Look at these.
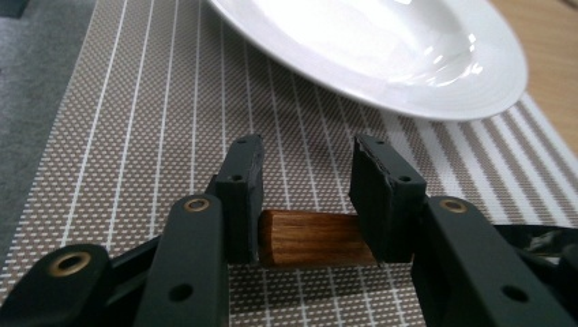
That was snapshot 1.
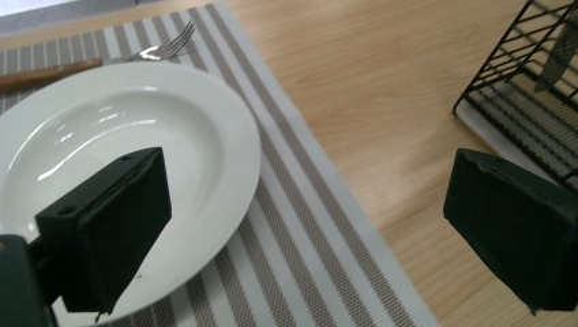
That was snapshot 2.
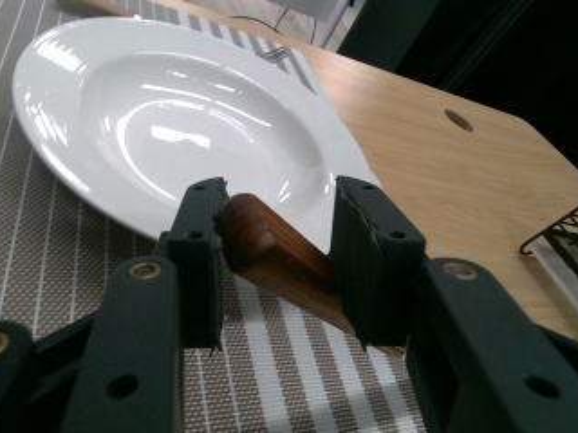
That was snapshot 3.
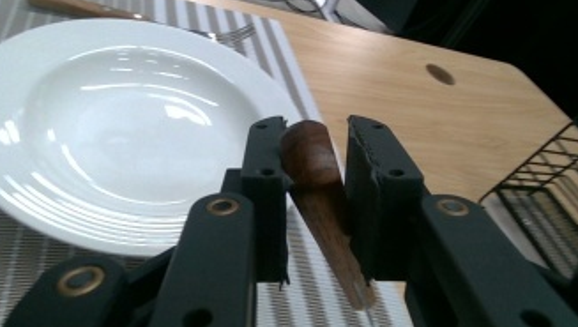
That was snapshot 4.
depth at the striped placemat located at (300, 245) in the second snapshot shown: 214 mm
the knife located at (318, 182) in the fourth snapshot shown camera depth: 90 mm
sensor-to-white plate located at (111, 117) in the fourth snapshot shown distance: 269 mm
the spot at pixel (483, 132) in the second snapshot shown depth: 257 mm
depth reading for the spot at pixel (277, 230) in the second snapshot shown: 220 mm
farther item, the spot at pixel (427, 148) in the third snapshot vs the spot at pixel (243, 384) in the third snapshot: the spot at pixel (427, 148) in the third snapshot
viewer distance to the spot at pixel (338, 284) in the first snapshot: 110 mm
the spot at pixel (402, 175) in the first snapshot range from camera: 77 mm
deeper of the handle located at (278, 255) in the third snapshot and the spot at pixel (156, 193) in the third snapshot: the spot at pixel (156, 193) in the third snapshot
